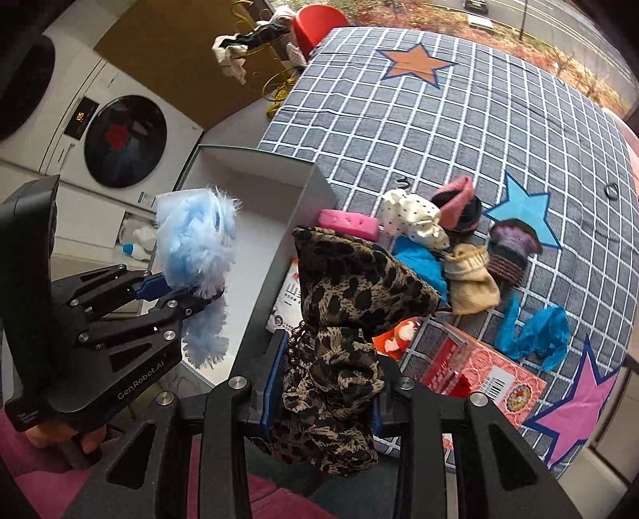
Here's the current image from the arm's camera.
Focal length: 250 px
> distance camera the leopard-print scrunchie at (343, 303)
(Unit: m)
0.092m
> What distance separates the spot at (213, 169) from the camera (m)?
0.347m
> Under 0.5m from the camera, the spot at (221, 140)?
no
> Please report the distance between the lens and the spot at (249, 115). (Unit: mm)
1158mm
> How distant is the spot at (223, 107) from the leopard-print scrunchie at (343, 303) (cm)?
151.1cm
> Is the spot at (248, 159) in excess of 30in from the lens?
no
